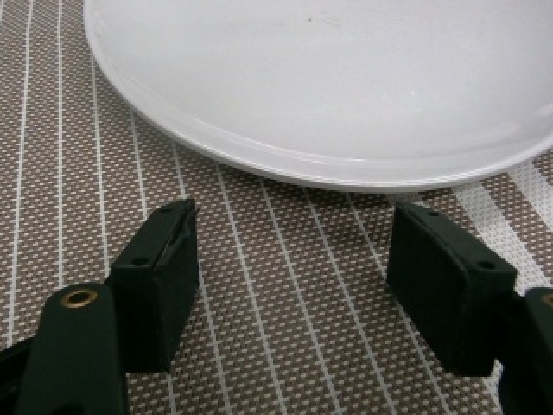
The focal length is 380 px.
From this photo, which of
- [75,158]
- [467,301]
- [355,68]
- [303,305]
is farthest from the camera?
[355,68]

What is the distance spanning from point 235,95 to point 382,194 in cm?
6.3

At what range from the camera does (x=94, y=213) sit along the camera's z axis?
114mm

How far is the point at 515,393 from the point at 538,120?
9.7 cm

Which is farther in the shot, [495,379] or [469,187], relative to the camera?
[469,187]

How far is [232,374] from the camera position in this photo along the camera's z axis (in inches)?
3.69

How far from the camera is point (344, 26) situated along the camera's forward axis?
0.536ft

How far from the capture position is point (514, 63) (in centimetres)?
15.2

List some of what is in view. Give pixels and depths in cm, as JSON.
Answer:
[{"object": "placemat", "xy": [21, 173], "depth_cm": 12.0}]

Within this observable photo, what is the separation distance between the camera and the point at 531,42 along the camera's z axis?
0.514ft

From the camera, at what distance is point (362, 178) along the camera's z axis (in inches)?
4.10

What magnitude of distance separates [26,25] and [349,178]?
0.526 feet

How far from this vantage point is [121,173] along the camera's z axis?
12.3cm

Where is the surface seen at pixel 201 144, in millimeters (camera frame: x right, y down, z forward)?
(-22, -18, 106)

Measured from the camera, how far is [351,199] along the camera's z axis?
0.404 ft

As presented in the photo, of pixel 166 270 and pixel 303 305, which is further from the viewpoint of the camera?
pixel 303 305

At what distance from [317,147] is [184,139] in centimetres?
4.4

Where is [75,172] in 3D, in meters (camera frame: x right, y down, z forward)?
(-0.067, -0.012, 0.122)
